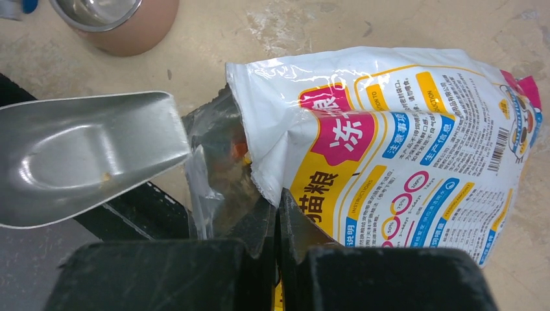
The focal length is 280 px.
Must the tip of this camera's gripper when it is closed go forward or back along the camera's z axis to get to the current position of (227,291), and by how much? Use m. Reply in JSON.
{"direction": "back", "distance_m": 0.116}

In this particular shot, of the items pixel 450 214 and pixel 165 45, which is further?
pixel 165 45

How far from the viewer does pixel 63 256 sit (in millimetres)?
411

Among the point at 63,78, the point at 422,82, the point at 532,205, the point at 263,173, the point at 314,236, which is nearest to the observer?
the point at 314,236

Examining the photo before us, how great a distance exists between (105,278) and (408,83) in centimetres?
19.0

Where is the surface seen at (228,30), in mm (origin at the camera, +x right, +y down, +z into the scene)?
(-70, -174, 377)

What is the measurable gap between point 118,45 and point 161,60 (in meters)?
0.055

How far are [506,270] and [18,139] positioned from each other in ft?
1.736

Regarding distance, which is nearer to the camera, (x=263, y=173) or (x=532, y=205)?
(x=263, y=173)

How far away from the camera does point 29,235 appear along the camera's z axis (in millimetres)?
415

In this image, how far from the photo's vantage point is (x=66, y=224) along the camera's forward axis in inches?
16.06

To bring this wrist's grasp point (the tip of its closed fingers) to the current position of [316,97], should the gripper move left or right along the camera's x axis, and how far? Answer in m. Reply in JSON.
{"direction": "right", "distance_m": 0.022}

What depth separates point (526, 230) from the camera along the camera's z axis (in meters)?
0.356

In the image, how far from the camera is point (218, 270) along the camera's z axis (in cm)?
3.2

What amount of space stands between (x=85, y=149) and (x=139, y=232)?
0.219 metres

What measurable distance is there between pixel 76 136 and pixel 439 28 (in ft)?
1.346

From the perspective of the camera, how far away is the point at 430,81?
0.182 metres

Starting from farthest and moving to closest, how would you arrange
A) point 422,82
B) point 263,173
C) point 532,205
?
1. point 532,205
2. point 422,82
3. point 263,173

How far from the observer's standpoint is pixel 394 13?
0.356 metres

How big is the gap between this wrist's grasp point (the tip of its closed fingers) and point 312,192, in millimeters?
27

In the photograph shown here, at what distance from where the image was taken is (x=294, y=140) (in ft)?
0.476

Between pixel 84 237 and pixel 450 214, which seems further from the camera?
pixel 84 237

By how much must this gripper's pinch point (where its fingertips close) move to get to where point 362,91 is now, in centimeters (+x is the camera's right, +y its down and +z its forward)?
(5.2, -6.8, 2.3)

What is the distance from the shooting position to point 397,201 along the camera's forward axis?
18.8 centimetres

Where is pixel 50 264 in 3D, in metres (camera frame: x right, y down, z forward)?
(-0.341, 0.157, 0.414)

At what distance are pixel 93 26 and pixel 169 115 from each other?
249mm

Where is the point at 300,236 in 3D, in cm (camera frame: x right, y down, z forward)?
(0.6, 2.3, 8.3)
